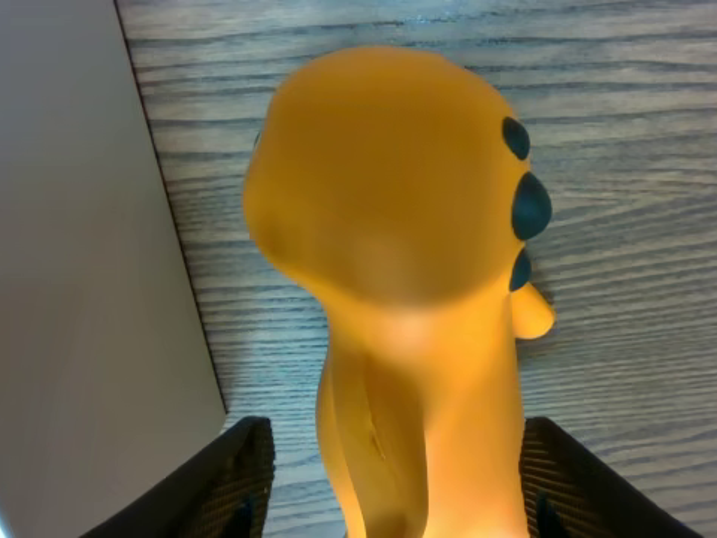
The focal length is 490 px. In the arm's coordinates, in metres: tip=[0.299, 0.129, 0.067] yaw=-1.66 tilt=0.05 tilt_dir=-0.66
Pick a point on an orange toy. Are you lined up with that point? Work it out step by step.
Orange toy: at (398, 203)
Spot straight below the gripper: (387, 433)
Offset right in the picture: about 0.002 m
Offset up in the picture: about 0.045 m
Picture right, in the arm's axes = (cos(yaw), sin(yaw)) = (cos(-1.66), sin(-1.66)) = (-0.089, -0.996)
Picture up, in the arm's axes = (-sin(yaw), cos(yaw)) = (0.996, -0.089)
Move = offset right * picture right + offset up * picture up = 0.002 * (-0.089, -0.996) + 0.045 * (0.996, -0.089) = (0.045, -0.006) m
Target = tip + move = (0.299, 0.129) + (0.045, -0.006) = (0.344, 0.123) m
Length of the move = sqrt(0.045^2 + (-0.006)^2) = 0.045 m
Lined up (within 0.02 m)? 0.045 >= 0.02, so no
